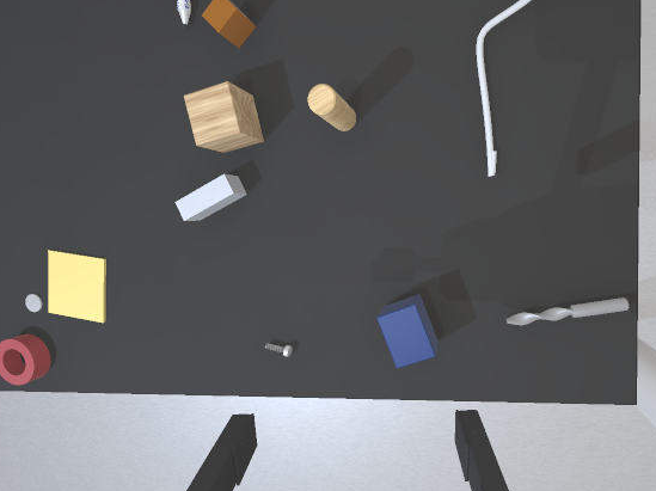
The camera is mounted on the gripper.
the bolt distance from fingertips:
9.5 inches
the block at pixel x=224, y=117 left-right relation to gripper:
left
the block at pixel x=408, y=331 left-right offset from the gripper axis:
1.4 inches to the right
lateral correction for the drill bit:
right
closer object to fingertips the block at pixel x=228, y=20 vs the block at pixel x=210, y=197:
the block at pixel x=210, y=197
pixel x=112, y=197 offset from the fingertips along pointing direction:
10.7 inches
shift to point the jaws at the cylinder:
1.1 inches to the left, 6.4 inches up
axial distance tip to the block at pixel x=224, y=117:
8.2 inches
